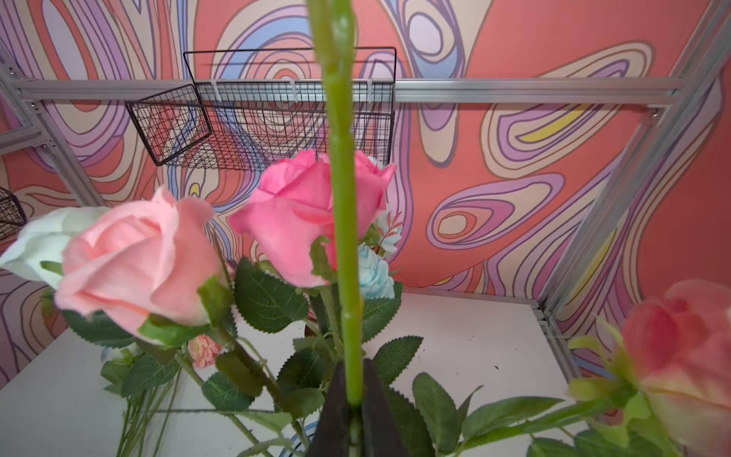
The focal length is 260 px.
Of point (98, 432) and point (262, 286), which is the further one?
point (98, 432)

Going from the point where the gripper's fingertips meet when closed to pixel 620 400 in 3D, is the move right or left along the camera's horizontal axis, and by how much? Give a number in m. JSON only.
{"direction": "right", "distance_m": 0.130}

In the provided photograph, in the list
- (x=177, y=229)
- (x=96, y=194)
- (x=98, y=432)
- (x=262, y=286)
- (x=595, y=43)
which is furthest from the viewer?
(x=96, y=194)

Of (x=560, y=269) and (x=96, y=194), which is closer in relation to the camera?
(x=560, y=269)

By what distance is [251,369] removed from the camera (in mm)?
139

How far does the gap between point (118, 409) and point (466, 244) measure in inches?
30.40

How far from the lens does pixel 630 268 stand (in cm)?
44.9

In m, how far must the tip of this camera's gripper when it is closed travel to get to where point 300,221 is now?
0.06

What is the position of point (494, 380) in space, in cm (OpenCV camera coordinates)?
(28.0, 27.8, 49.4)

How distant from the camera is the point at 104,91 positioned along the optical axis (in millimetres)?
506

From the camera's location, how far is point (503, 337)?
0.56m

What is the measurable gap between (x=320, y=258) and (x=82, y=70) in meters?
0.75

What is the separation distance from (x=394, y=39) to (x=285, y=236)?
0.44 metres

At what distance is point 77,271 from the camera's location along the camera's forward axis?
0.08 meters

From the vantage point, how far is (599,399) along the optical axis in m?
0.13

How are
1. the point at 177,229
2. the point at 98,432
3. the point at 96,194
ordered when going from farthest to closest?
the point at 96,194 → the point at 98,432 → the point at 177,229

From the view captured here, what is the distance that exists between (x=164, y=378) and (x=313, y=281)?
0.18m

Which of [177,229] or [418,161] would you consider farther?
[418,161]

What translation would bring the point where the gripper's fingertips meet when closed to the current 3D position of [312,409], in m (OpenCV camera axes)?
(-0.021, 0.048, 0.053)

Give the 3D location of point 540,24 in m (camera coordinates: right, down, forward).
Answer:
(0.283, -0.283, 0.380)

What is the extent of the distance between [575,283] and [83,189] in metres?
1.24

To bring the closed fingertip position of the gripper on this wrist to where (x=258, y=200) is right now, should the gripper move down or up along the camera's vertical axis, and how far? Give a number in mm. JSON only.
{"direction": "up", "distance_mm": 62}

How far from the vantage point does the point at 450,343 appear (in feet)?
1.82

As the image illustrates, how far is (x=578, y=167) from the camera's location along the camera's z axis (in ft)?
1.56

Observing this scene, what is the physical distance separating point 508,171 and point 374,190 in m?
0.47

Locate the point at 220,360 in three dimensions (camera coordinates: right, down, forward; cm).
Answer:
(-6.6, 6.3, 13.0)

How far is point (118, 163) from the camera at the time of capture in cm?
64.3
